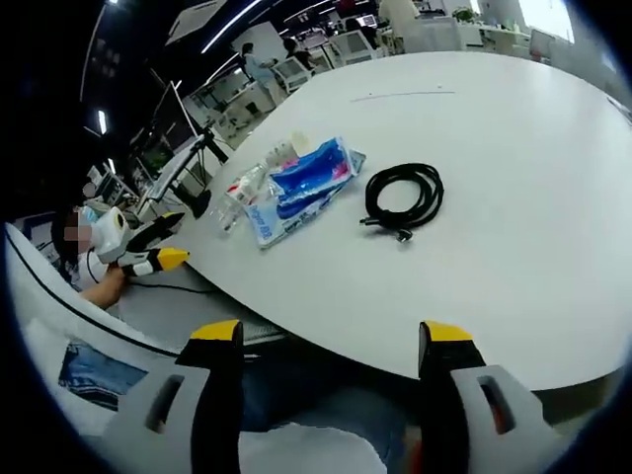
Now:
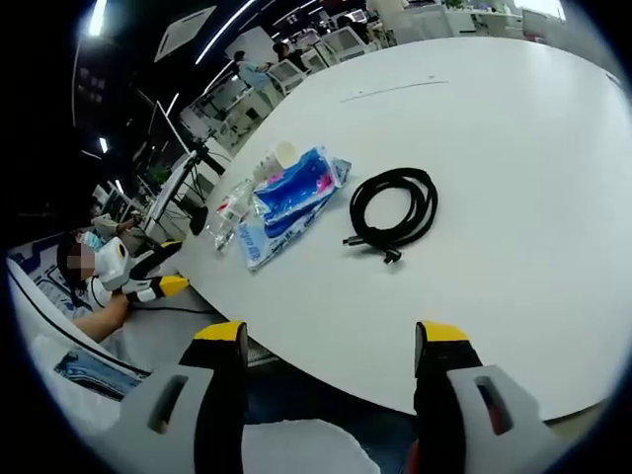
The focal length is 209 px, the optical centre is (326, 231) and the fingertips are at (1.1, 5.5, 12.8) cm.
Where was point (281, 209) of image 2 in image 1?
[296, 192]
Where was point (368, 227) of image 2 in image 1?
[381, 210]
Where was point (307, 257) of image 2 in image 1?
[321, 236]
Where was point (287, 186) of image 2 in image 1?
[303, 171]
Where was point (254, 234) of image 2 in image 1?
[265, 215]
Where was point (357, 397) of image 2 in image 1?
[365, 364]
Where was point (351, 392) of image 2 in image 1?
[359, 361]
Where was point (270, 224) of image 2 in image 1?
[283, 206]
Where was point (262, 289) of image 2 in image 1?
[272, 267]
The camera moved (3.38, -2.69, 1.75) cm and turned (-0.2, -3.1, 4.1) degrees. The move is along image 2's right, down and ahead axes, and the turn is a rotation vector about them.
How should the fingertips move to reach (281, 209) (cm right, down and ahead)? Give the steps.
In image 1: (296, 192)
Lens distortion: small
With the camera's turn undone = (296, 192) rotated by (0.2, 3.1, -4.1) degrees = (305, 193)
Shift in x = 305 - 281 = 24 px
Pixels from centre = 305 - 326 = -21 px
Depth = (focal length × move right - pixels from centre × move ahead) / shift = (209 × 3.38 - (-21) × 1.75) / 24 = (706.42 - (-36.75)) / 24 = 743.17 / 24 = 31.0 cm
Right of the camera = (x - centre x) × depth / focal length = (281 - 326) × 31.0 / 209 = -6.7 cm
Down from the camera = (y - centre y) × depth / focal length = (209 - 231) × 31.0 / 209 = -3.3 cm
From the fingertips = (right, down, depth) - fingertips = (-6.7, -3.3, 31.0) - (1.1, 5.5, 12.8) = (-7.8, -8.8, 18.2) cm
Would the fingertips close on that exact spot? no
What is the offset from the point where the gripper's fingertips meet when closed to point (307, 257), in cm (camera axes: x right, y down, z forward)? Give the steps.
In image 1: (321, 236)
Lens distortion: small
With the camera's turn undone = (321, 236) rotated by (0.2, 3.1, -4.1) degrees = (333, 235)
Shift in x = 333 - 307 = 26 px
Pixels from centre = 333 - 326 = 7 px
Depth = (focal length × move right - pixels from centre × move ahead) / shift = (209 × 3.38 - 7 × 1.75) / 26 = (706.42 - 12.25) / 26 = 694.17 / 26 = 26.7 cm
Right of the camera = (x - centre x) × depth / focal length = (307 - 326) × 26.7 / 209 = -2.4 cm
Down from the camera = (y - centre y) × depth / focal length = (257 - 231) × 26.7 / 209 = 3.3 cm
From the fingertips = (right, down, depth) - fingertips = (-2.4, 3.3, 26.7) - (1.1, 5.5, 12.8) = (-3.5, -2.2, 13.9) cm
Would the fingertips close on that exact spot? no
